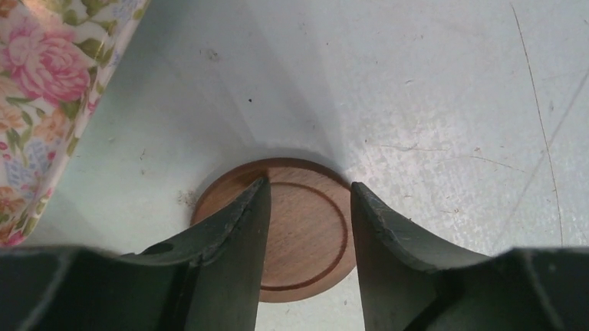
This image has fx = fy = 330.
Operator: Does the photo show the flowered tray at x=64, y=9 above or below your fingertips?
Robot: above
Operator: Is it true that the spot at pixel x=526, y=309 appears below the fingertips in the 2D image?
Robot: yes
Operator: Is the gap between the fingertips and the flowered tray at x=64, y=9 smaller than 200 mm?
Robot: yes
